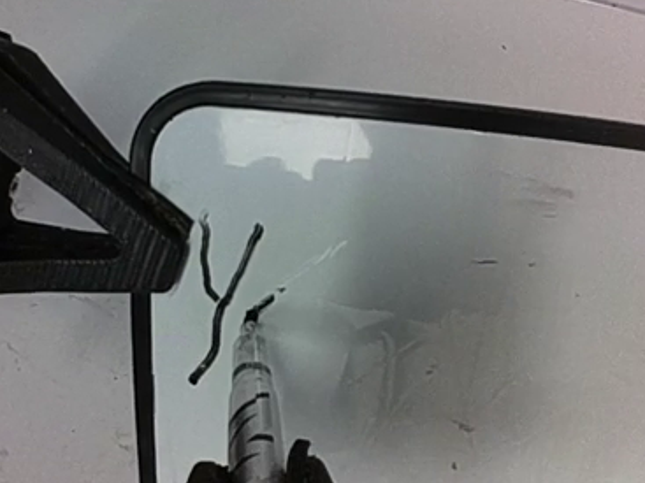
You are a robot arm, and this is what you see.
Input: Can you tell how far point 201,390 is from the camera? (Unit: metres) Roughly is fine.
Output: About 0.17 metres.
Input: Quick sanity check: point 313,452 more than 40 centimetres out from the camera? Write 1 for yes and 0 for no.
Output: 0
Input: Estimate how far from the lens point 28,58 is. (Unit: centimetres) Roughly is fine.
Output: About 15 centimetres.
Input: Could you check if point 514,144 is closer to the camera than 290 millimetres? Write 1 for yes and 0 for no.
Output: 1
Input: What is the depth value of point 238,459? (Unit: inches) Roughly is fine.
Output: About 4 inches.
